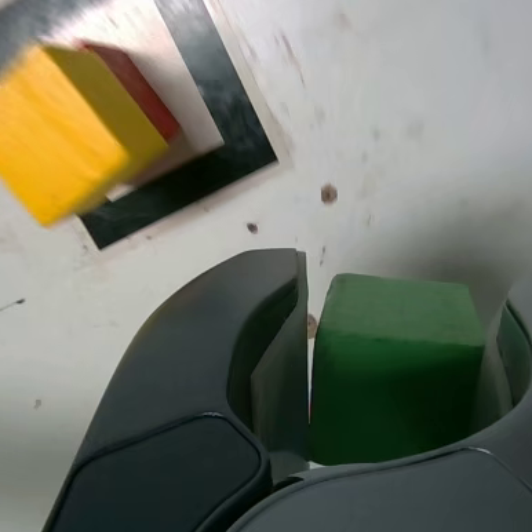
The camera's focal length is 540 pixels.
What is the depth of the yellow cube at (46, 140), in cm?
19.3
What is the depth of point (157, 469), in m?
0.070
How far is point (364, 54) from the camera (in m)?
0.222
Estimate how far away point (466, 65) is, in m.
0.220
